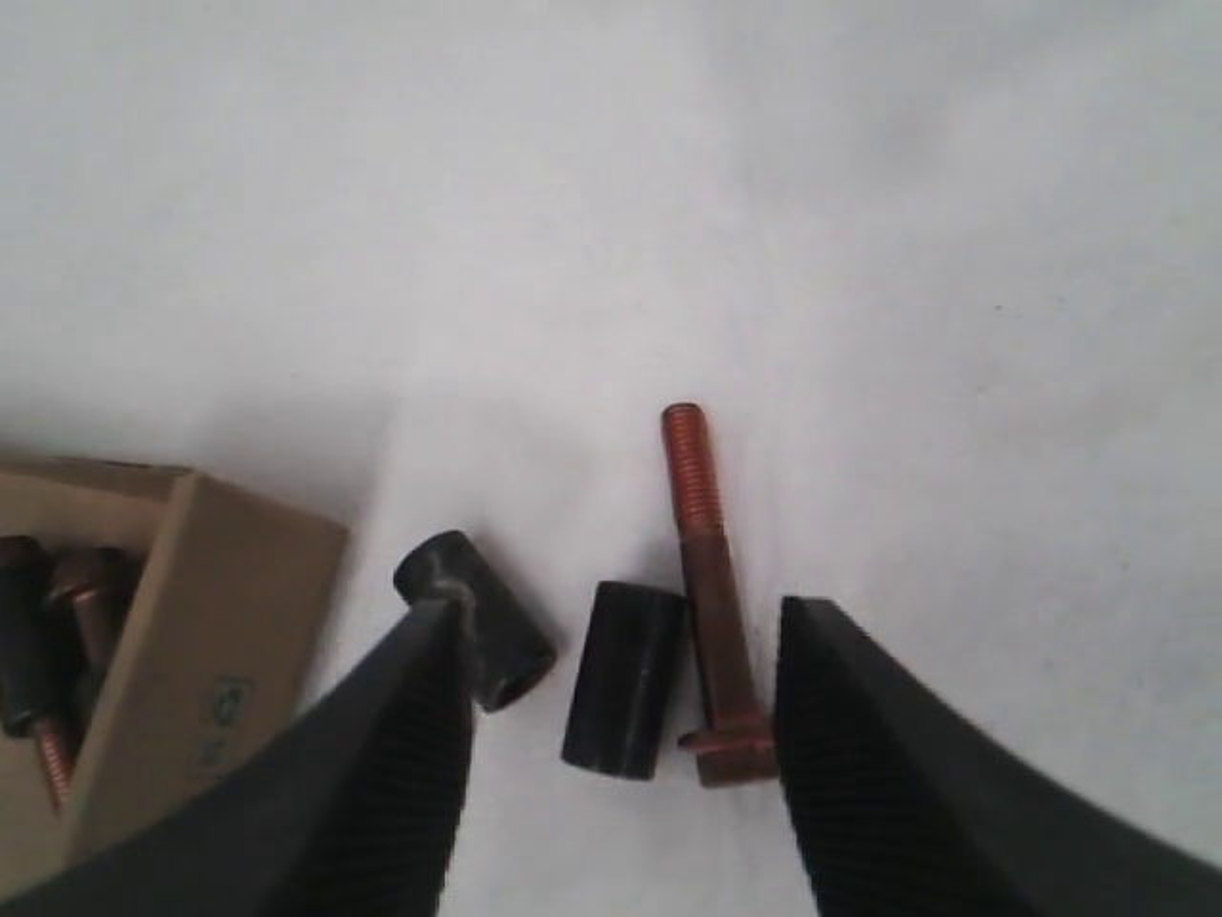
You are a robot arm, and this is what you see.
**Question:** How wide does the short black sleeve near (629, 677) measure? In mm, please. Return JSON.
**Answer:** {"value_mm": 19}

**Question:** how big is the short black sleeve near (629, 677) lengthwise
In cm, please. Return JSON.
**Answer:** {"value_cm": 3.6}

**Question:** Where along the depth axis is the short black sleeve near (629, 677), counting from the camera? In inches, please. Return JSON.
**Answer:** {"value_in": 7.1}

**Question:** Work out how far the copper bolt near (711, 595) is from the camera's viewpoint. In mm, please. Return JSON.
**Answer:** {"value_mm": 186}

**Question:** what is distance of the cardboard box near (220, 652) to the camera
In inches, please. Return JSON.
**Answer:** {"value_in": 7.1}

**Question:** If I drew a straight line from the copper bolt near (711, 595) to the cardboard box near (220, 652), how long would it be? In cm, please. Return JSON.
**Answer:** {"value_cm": 9.4}

